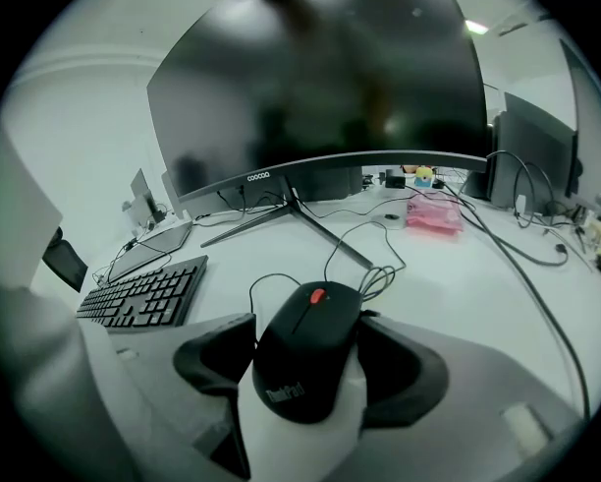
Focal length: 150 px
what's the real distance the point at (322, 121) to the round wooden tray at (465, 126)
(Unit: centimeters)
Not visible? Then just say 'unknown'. unknown
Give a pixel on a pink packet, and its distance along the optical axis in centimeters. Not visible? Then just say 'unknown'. (429, 210), 19.6 centimeters
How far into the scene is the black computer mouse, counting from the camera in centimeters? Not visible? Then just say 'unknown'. about 8.1 centimeters
